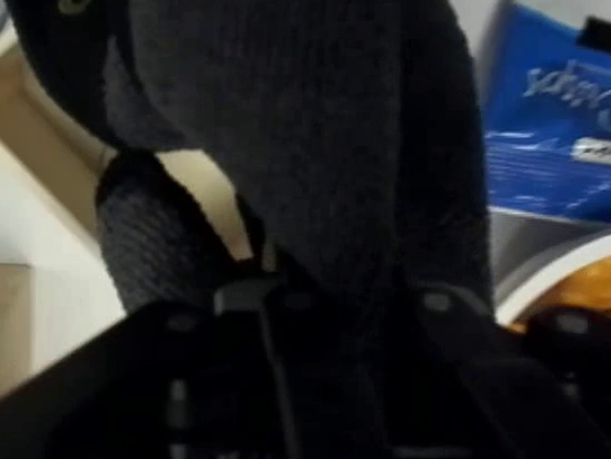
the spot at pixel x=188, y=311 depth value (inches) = 4.8
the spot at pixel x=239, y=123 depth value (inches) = 5.4
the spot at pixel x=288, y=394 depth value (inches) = 3.9
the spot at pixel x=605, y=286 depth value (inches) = 14.1
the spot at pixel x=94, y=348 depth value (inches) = 4.4
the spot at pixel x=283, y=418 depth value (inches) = 3.8
